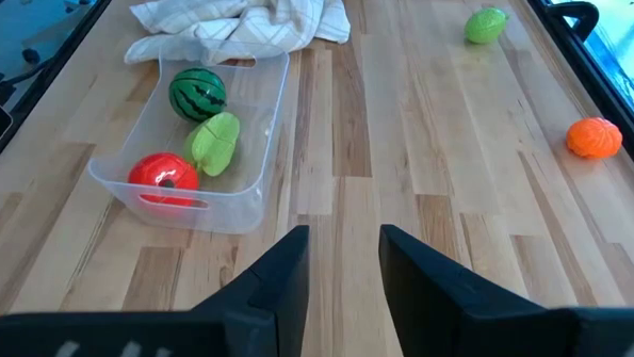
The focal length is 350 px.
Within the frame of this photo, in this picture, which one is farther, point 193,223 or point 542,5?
point 542,5

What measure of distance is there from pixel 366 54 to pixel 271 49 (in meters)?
0.140

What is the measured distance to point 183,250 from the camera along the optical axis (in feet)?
1.031

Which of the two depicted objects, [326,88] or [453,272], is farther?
[326,88]

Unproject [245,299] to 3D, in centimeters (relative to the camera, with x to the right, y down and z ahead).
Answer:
(-1.3, 2.2, 6.1)

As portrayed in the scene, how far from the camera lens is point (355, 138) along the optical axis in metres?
0.409

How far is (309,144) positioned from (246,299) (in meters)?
0.343

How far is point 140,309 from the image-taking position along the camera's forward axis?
282 millimetres

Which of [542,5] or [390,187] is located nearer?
[390,187]

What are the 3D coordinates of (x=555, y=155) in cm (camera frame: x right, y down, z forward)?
(28.5, -2.8, 41.1)

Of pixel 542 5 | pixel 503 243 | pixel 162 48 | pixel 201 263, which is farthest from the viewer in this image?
pixel 542 5

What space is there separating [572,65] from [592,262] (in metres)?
0.334

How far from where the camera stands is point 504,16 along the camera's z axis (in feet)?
1.691

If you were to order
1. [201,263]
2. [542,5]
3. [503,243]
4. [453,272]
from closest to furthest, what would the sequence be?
1. [453,272]
2. [201,263]
3. [503,243]
4. [542,5]

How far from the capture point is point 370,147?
40.1 cm

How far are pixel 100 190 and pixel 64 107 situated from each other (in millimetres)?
144

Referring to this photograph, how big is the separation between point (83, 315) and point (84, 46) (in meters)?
0.575

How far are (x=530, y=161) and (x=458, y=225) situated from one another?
5.42 inches

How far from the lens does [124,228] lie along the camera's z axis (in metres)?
0.323

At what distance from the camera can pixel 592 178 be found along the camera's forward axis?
1.290ft

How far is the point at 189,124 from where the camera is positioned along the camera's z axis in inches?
15.92

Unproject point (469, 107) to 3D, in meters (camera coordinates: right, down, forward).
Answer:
(0.199, -0.093, 0.452)

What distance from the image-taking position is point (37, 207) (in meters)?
0.331
